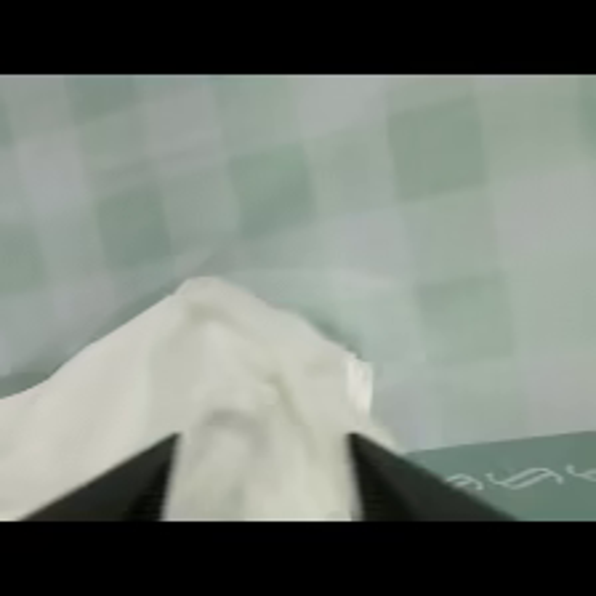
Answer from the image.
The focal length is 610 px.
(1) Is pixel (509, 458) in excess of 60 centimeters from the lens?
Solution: No
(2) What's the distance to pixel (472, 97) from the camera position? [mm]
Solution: Around 279 millimeters
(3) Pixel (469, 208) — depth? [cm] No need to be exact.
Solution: Around 28 centimeters
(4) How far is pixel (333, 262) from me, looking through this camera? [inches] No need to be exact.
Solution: Around 12 inches
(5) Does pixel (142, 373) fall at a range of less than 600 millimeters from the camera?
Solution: Yes
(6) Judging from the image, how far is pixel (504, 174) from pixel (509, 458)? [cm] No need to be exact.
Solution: Around 13 centimeters
